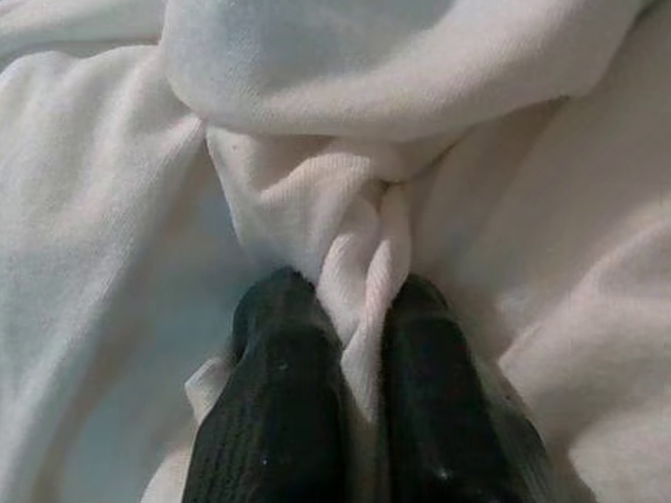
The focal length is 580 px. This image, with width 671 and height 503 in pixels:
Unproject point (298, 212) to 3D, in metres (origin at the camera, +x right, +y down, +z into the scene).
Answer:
(-0.005, -0.006, 0.082)

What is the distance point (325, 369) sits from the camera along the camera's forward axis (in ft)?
0.221

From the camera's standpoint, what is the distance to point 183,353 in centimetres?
9.1

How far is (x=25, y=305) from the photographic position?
0.280 ft

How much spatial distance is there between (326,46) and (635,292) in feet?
0.170

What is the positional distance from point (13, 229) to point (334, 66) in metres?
0.054

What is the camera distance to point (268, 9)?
79mm

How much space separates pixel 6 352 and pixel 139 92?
0.047m

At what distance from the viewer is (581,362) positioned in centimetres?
7.5

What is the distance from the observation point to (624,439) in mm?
71

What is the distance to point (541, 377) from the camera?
0.255 feet

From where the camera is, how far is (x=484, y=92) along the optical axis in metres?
0.077

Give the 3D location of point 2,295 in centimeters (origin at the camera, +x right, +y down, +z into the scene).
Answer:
(-5.1, 0.7, 8.6)

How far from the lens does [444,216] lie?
0.295ft

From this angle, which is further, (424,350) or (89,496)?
(89,496)

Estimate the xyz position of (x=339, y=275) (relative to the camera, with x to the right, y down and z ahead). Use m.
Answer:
(0.000, 0.003, 0.080)

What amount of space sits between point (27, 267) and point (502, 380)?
0.232ft

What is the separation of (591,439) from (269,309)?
0.144 feet
